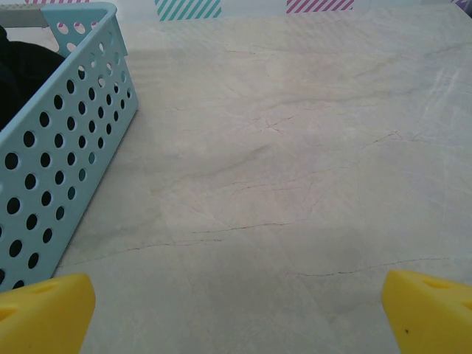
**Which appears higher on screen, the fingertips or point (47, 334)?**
The fingertips.

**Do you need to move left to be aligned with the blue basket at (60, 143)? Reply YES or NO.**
YES.

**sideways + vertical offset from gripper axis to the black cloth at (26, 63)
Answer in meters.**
Left 0.141 m, then up 0.057 m.

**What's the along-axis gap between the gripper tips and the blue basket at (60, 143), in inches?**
3.5 in.

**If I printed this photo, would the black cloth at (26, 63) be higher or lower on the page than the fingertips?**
Higher.

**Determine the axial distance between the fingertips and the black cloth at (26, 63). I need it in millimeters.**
140 mm.

